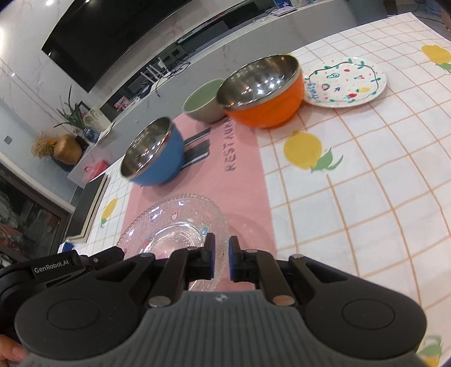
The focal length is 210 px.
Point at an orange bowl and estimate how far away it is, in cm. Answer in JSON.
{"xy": [268, 105], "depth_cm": 22.3}
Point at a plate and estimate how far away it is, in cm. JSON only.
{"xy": [346, 82], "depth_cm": 24.6}
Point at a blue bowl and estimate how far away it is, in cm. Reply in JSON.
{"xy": [152, 159], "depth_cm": 29.1}
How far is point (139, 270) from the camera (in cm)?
7.5
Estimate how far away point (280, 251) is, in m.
0.189
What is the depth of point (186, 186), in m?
0.325
